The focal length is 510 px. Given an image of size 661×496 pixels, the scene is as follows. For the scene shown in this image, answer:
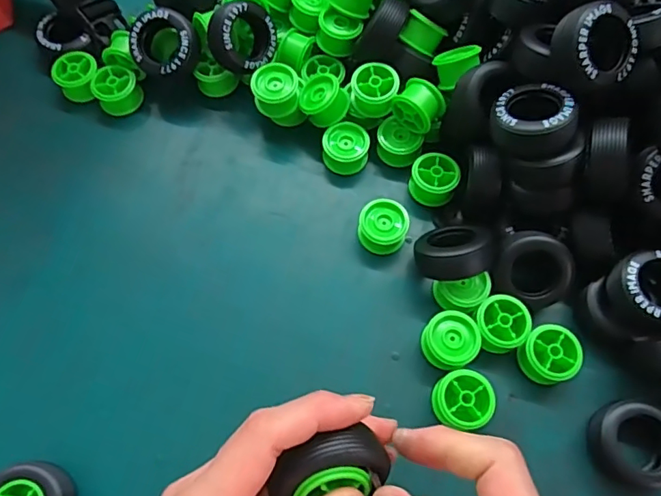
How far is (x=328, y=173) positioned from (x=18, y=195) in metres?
0.229

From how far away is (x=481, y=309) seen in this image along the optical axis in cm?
32.9

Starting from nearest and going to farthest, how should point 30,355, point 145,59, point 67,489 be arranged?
point 67,489 < point 30,355 < point 145,59

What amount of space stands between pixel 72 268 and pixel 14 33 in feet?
0.745

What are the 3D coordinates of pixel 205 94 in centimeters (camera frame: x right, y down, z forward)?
(-10.0, -12.4, 41.5)

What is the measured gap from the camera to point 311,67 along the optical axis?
403 mm

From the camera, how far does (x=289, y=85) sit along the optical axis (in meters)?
0.369

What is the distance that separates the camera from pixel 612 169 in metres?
0.300

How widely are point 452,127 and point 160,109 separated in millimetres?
231

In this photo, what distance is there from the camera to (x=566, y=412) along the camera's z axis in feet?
1.065

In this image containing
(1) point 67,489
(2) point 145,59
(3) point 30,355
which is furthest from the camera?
(2) point 145,59

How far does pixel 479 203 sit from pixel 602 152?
0.263ft

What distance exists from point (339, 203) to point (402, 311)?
0.304 ft

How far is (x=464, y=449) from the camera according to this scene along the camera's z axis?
0.210m

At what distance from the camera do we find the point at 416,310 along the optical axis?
353 millimetres

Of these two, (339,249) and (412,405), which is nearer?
(412,405)

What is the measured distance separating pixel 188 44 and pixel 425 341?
271 millimetres

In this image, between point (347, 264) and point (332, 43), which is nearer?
point (347, 264)

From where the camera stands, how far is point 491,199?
0.343 m

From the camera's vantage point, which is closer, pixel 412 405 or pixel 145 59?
pixel 412 405

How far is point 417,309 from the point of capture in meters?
0.354

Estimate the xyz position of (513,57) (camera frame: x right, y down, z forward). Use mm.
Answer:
(119, -124, 335)

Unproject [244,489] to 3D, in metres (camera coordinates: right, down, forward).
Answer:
(-0.031, 0.088, 0.188)
